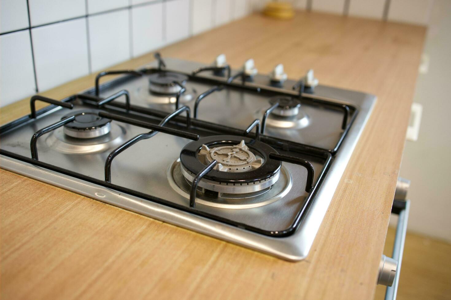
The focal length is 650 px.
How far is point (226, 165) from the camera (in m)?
0.854
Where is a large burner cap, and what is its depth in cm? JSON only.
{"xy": [230, 159], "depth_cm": 87.2}
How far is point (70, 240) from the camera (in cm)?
77.3
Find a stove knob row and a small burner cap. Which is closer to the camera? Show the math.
Stove knob row: at (273, 75), depth ≈ 125.5 cm
Small burner cap: at (87, 125), depth ≈ 94.6 cm
Comparison: 94.6 < 125.5
Answer: small burner cap
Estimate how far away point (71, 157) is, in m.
0.911
